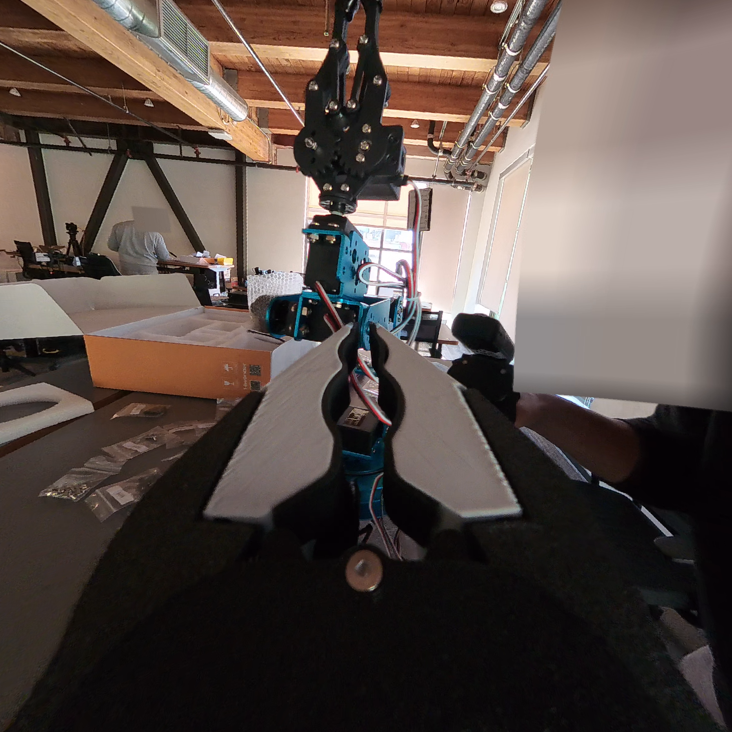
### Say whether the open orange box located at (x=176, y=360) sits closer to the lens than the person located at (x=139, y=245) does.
Yes

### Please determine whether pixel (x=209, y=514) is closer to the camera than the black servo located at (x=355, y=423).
Yes

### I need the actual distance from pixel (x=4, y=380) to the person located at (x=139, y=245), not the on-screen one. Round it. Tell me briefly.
Approximately 195cm.

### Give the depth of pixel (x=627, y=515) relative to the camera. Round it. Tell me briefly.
Roughly 131cm.

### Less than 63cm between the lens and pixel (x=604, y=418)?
Yes

